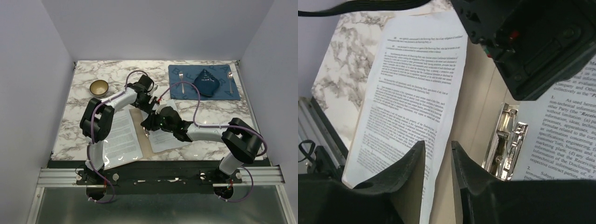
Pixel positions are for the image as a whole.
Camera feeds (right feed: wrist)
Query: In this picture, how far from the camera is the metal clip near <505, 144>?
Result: Estimated at 0.210m.
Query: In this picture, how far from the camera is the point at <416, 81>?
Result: Estimated at 0.302m.
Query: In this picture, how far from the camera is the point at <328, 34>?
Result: Estimated at 0.510m.
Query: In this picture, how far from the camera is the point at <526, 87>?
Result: Estimated at 0.108m.
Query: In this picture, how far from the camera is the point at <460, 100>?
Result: Estimated at 0.252m.
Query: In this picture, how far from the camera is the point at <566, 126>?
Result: Estimated at 0.182m.
